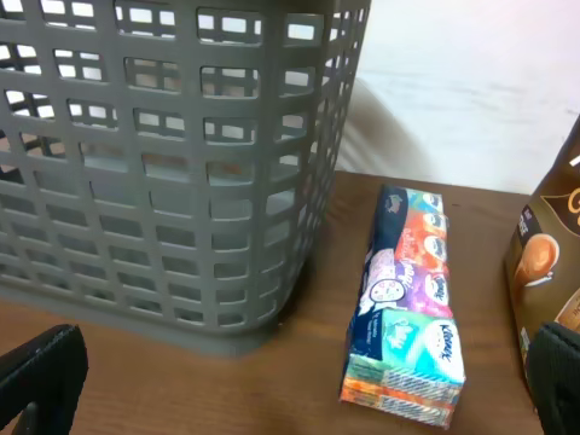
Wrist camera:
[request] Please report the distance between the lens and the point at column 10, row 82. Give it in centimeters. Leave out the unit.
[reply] 19.2
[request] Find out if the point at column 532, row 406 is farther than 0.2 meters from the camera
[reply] yes
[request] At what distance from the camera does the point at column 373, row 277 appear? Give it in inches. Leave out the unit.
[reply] 12.1
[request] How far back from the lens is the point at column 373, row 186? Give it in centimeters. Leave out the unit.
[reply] 58.8
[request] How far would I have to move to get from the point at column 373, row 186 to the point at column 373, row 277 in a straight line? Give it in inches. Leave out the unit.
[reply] 11.9
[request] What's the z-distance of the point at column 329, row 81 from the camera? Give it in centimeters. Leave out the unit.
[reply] 21.7
